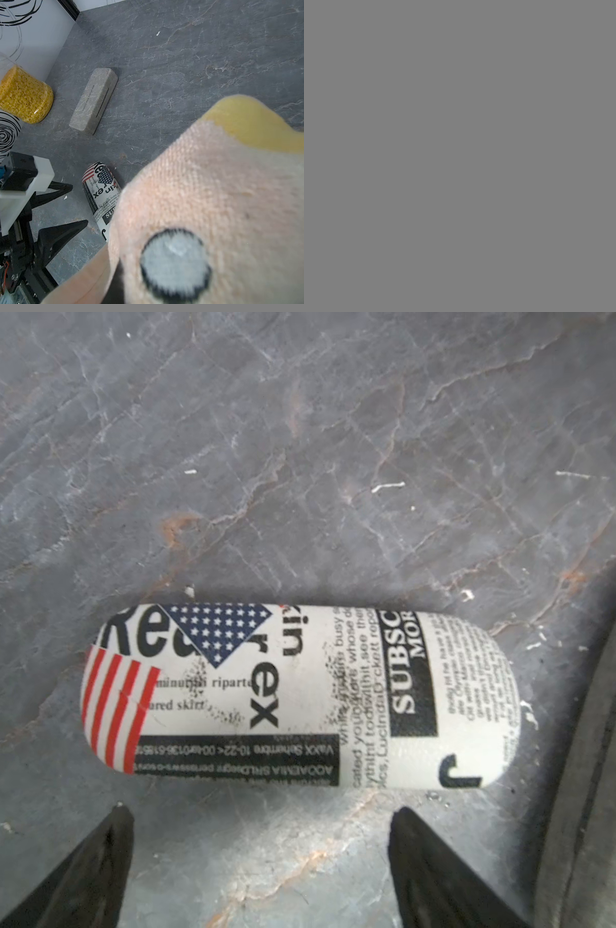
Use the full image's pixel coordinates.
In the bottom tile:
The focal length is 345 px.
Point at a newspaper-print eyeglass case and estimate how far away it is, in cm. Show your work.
Pixel: (297, 696)
Endpoints: (82, 683), (520, 706)
Span in pixels = sqrt((520 - 82)^2 + (706 - 683)^2) = 439 px
Physical span: about 15.7 cm
Depth = focal length * physical span / span in pixels = 345 * 15.7 / 439 = 12.3 cm
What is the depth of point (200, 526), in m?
0.158
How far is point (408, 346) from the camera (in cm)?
16.4
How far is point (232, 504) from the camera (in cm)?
15.9
